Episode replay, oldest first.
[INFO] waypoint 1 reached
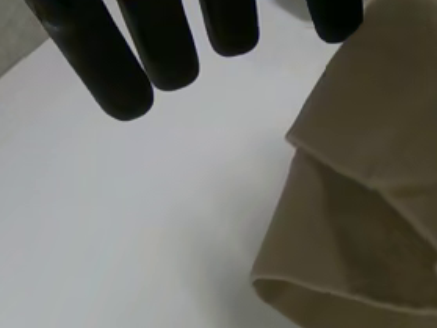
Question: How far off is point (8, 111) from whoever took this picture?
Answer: 53.7 cm

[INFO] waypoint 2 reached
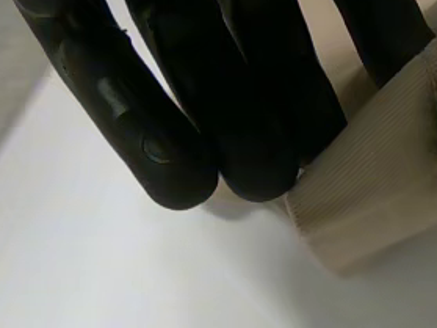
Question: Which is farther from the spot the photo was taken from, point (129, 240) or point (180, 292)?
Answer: Point (129, 240)

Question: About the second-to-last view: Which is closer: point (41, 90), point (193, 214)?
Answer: Point (193, 214)

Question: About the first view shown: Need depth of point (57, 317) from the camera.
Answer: 27.4 cm

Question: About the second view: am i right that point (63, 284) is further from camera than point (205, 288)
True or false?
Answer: True

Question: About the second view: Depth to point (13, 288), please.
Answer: 36.6 cm

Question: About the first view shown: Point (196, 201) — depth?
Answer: 27.2 cm

